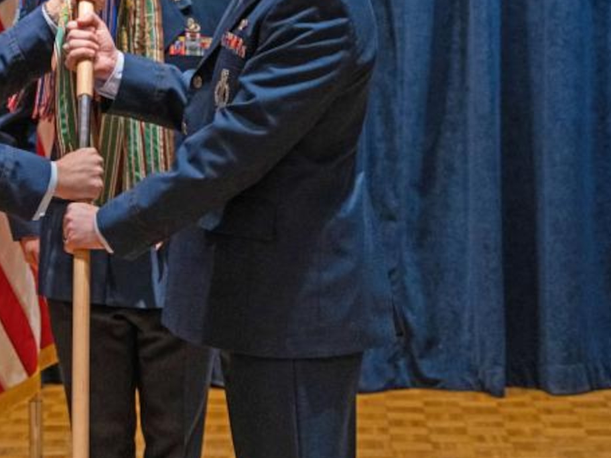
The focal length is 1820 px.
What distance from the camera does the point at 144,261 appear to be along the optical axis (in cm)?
412

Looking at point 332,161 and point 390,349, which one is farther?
point 390,349

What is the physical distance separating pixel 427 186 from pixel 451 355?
2.14ft

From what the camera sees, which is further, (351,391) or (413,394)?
(413,394)

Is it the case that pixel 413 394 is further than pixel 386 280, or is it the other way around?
pixel 413 394

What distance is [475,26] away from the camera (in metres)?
6.76

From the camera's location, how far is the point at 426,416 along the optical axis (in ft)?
21.1

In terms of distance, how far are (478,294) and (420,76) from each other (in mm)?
843

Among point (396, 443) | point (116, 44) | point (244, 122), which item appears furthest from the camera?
point (396, 443)

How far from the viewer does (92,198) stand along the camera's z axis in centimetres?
332

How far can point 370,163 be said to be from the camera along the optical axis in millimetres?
6918

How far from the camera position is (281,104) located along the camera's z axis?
10.1 feet

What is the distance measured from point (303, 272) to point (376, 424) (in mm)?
3217

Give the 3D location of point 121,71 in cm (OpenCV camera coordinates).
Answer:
(-36, -31, 357)

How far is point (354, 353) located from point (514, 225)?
3910mm

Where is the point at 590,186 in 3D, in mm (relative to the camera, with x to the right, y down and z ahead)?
(1080, -161, 6929)

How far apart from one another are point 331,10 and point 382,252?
46 centimetres

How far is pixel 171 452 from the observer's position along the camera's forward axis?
4.19 meters

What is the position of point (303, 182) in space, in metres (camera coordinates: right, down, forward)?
(0.00, -0.08, 3.17)

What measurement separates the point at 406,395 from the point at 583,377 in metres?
0.67

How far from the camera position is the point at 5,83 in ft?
12.2

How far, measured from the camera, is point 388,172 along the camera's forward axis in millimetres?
6923

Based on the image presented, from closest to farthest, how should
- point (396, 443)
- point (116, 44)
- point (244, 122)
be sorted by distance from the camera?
point (244, 122), point (116, 44), point (396, 443)
